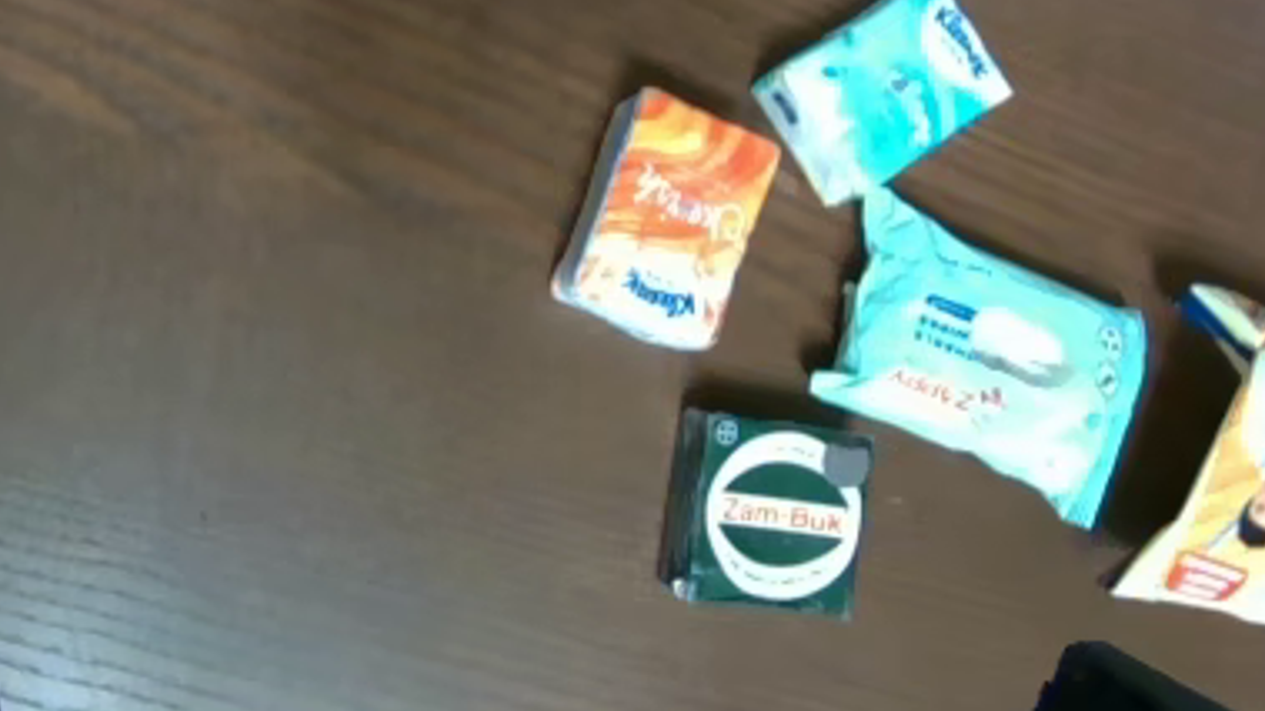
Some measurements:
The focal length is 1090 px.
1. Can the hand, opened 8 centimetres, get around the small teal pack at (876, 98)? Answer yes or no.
Yes
